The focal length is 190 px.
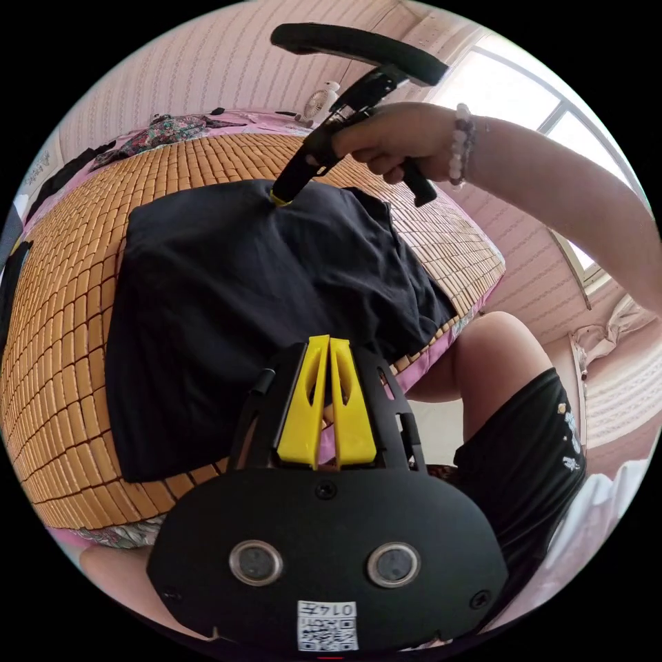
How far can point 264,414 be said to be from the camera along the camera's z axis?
2.80 inches

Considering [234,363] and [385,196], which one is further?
[385,196]

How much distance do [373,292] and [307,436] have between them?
15.6 centimetres

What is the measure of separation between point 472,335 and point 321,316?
28.2 centimetres

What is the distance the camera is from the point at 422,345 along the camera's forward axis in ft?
0.663

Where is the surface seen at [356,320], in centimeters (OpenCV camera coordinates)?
(2.2, -1.6, 18.5)

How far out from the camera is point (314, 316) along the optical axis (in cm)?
17.5

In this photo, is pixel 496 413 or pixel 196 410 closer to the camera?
pixel 196 410

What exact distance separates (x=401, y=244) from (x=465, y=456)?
336mm

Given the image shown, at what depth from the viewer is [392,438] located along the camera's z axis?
0.214ft

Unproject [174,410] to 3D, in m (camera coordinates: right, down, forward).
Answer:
(-0.112, 0.051, 0.102)

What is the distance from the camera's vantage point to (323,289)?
187mm

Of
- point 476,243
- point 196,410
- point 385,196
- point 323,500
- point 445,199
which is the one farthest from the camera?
point 445,199

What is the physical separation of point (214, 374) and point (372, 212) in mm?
309

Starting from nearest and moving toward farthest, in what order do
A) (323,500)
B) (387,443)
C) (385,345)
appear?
(323,500) < (387,443) < (385,345)

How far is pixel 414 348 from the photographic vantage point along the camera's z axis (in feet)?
0.666

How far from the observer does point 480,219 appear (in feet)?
3.365

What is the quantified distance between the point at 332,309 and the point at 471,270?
44.4 cm

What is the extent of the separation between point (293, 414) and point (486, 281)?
0.597m

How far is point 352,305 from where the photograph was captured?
186 millimetres

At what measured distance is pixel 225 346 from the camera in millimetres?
132

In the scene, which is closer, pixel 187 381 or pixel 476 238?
pixel 187 381

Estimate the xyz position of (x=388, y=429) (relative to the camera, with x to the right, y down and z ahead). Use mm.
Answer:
(21, 36, 69)
